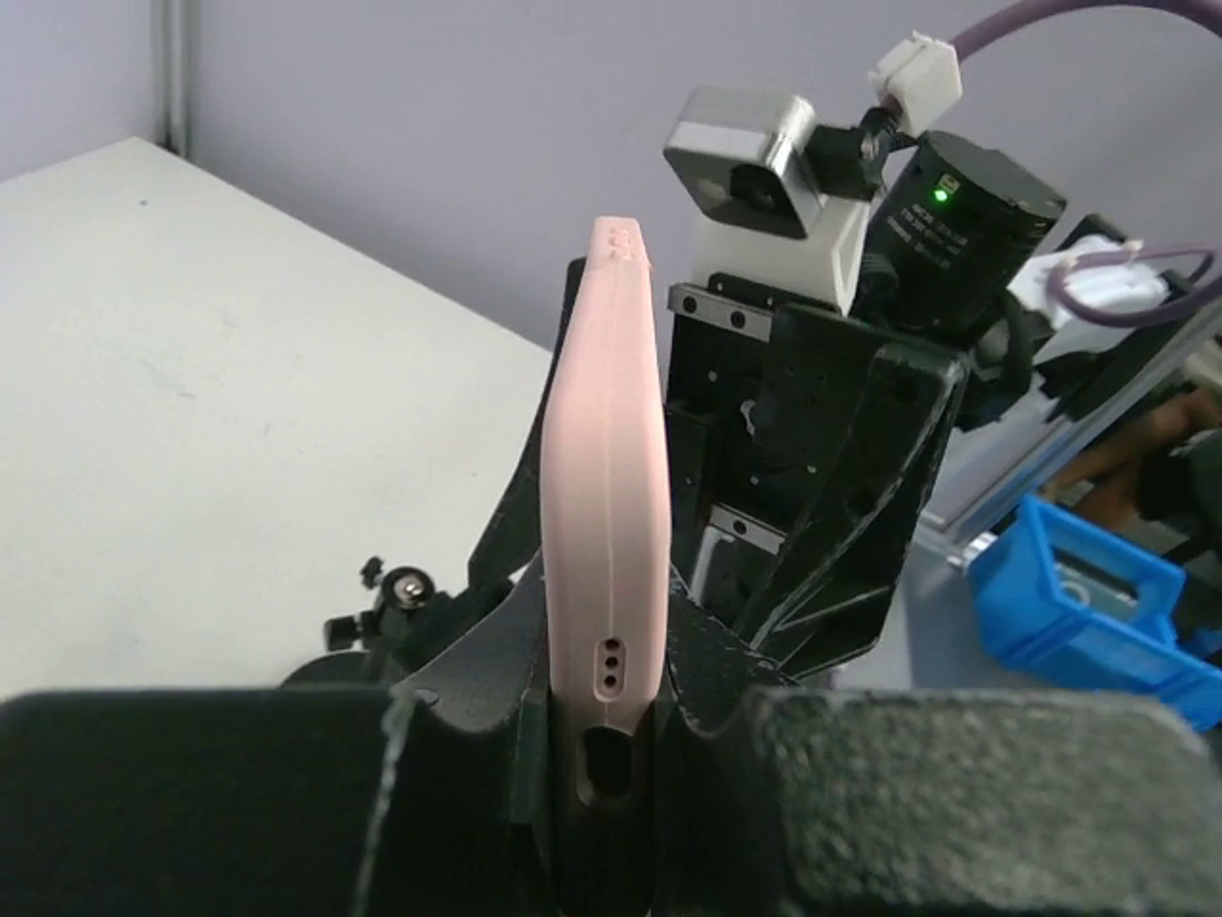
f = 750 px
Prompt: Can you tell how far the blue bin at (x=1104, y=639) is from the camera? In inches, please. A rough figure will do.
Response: Approx. 28 inches.

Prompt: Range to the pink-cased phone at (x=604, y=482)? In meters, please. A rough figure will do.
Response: Approx. 0.08 meters.

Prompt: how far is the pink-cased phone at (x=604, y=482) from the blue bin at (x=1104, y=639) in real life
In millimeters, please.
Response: Approx. 812 millimeters.

